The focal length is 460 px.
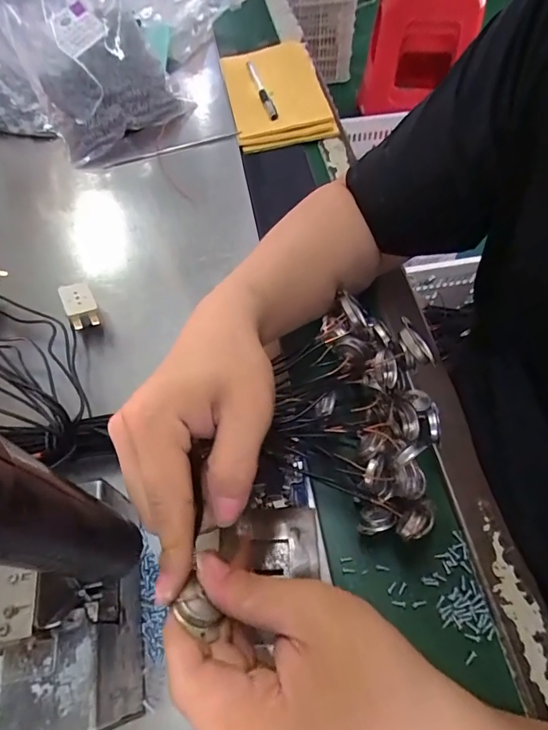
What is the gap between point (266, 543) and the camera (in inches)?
11.86

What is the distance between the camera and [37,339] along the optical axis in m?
0.468

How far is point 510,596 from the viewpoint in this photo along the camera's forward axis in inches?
12.44

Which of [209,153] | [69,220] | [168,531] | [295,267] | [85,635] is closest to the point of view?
[168,531]

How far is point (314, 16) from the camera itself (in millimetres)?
1878

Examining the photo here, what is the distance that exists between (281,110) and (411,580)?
0.583 metres

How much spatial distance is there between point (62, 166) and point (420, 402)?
51.2cm

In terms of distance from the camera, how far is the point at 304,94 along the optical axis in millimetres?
663

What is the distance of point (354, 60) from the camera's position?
215.2 cm

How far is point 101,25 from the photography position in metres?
0.550

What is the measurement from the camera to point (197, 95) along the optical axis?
2.012 feet

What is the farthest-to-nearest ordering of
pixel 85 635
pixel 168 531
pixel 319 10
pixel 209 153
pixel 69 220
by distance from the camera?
1. pixel 319 10
2. pixel 209 153
3. pixel 69 220
4. pixel 85 635
5. pixel 168 531

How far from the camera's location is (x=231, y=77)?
0.643m

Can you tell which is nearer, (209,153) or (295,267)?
(295,267)

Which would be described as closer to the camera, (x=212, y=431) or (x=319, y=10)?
(x=212, y=431)

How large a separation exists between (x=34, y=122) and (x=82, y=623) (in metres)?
0.613

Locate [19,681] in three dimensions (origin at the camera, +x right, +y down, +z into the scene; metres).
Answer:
(-0.124, 0.154, 0.220)

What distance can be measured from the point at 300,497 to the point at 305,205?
0.243 m

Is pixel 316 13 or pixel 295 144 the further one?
pixel 316 13

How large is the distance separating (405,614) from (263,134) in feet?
1.821

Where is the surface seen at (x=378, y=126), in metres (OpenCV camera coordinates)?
(0.326, -0.746, 1.423)

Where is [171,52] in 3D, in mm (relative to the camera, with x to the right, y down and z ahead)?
(-154, -469, 680)

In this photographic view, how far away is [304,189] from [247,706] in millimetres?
602
